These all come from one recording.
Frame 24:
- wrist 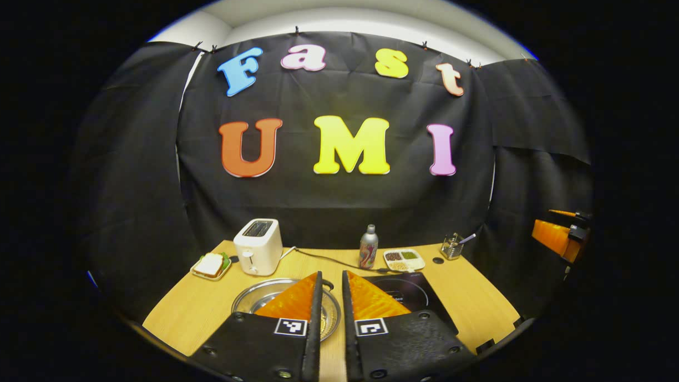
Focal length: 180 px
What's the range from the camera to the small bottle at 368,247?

568 millimetres

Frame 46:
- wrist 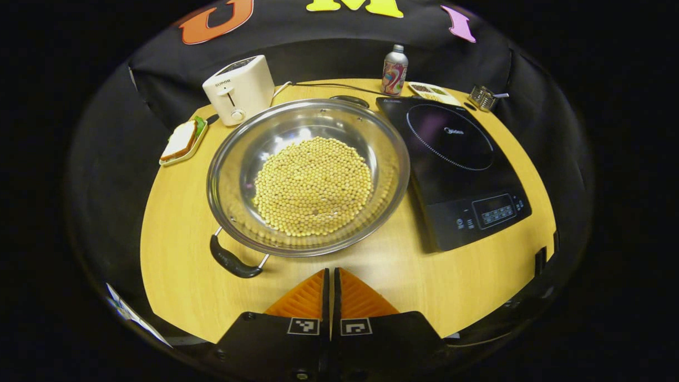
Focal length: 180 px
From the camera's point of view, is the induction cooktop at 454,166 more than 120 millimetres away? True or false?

true

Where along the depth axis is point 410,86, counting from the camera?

436 millimetres

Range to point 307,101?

259 millimetres

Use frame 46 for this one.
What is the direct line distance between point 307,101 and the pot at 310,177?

148 millimetres

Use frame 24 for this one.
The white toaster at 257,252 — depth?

469 millimetres

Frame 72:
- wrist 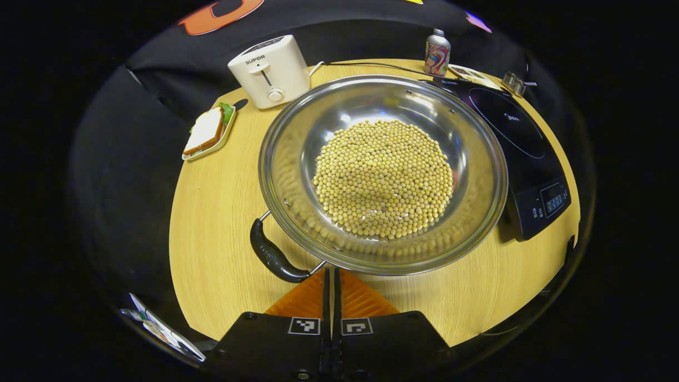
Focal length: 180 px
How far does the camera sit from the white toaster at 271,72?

222 millimetres

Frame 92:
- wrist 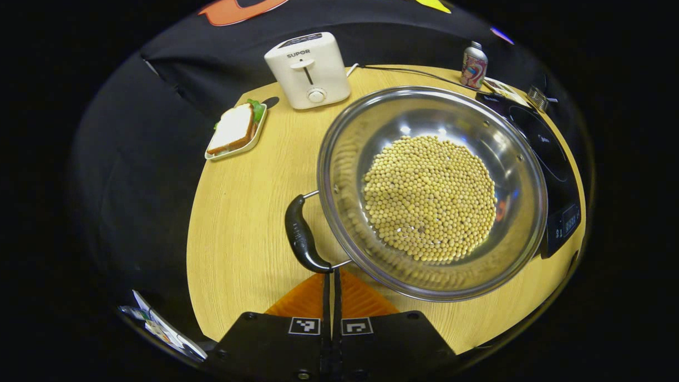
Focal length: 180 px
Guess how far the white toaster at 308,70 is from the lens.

210 millimetres

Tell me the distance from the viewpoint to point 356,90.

318 millimetres

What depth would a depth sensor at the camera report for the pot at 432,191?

190 millimetres

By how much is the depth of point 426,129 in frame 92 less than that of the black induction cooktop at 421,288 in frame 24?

173 millimetres

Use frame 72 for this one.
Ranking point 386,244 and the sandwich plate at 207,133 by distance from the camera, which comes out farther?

the sandwich plate at 207,133

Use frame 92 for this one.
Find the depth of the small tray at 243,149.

264 millimetres

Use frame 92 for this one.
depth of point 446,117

199 millimetres

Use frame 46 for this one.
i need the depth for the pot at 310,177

266 millimetres

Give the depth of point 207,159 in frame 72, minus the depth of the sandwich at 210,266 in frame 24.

-153 millimetres

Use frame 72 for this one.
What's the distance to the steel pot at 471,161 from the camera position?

179 millimetres

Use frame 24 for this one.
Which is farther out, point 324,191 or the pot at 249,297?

point 324,191

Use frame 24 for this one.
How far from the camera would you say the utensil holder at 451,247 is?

584 millimetres

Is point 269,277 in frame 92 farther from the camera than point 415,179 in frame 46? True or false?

false

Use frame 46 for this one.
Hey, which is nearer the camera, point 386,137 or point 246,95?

point 386,137

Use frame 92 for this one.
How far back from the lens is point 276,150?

266 millimetres

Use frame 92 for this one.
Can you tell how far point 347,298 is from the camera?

92 millimetres

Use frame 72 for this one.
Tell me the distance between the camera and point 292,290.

101 millimetres

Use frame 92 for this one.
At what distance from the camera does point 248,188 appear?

240 millimetres

